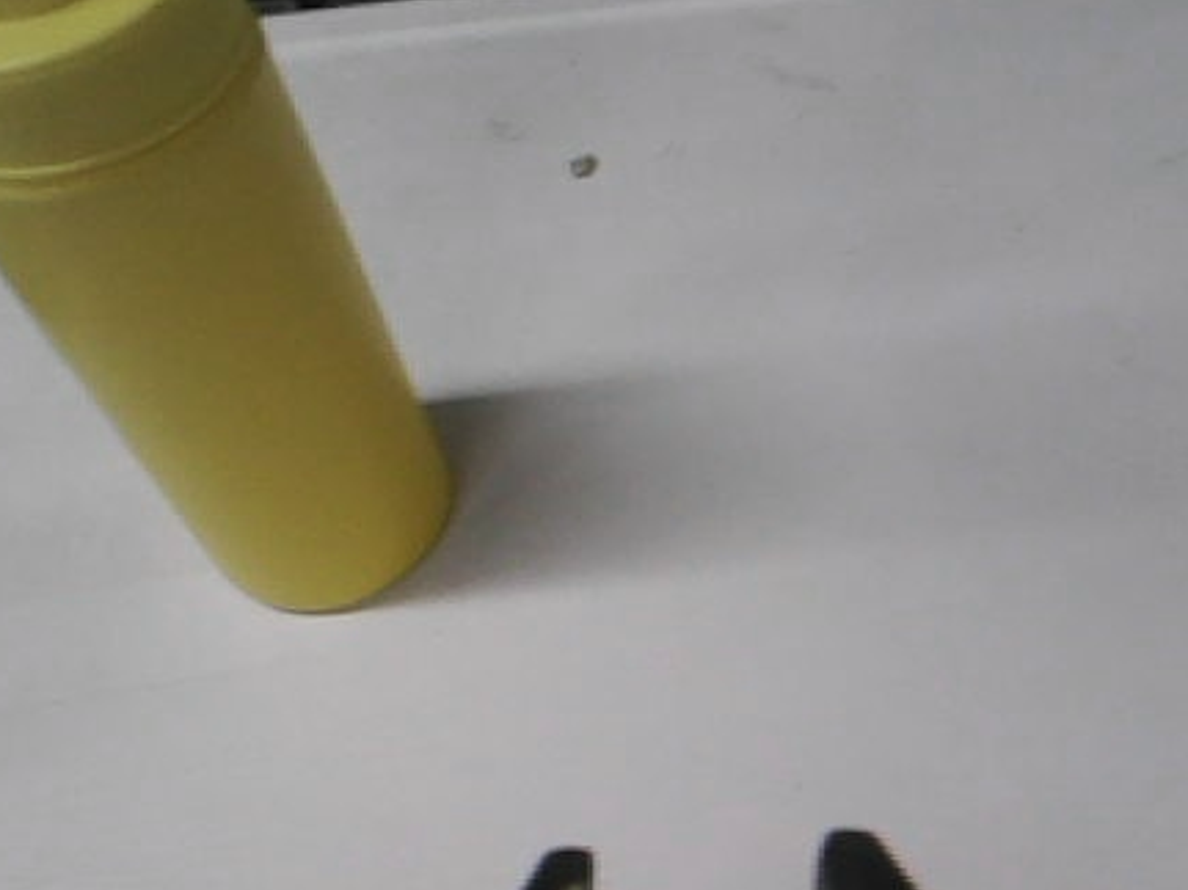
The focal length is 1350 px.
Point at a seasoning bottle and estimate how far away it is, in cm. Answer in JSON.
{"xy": [177, 274], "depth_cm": 23.9}
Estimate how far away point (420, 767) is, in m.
0.316
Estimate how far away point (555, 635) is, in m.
0.333
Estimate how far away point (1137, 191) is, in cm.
39.9
